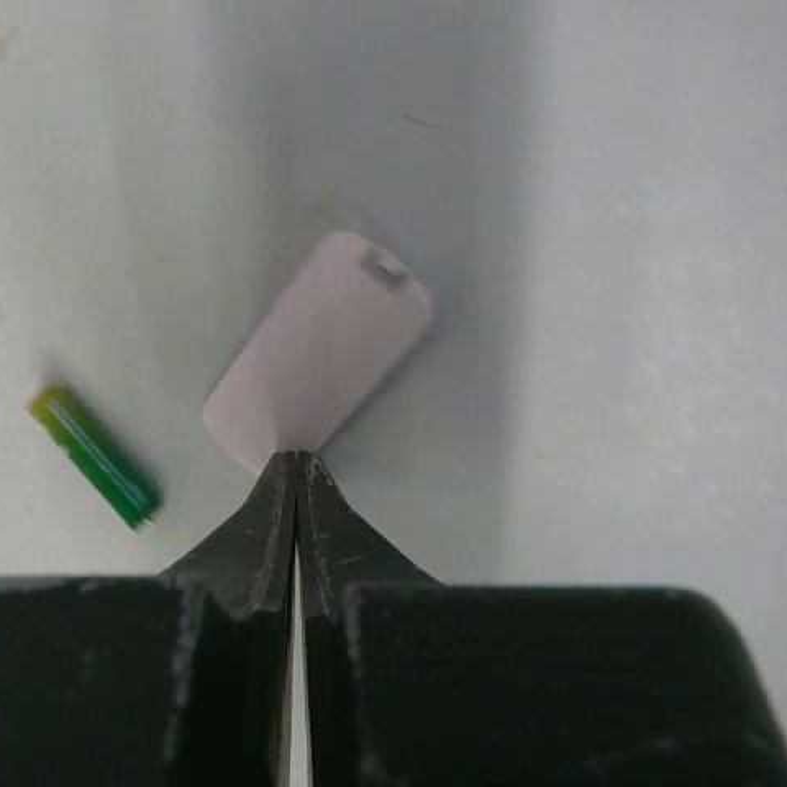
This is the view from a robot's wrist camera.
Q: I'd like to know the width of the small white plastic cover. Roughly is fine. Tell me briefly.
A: The small white plastic cover: about 3cm.
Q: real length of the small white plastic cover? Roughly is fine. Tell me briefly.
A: 6cm, roughly.
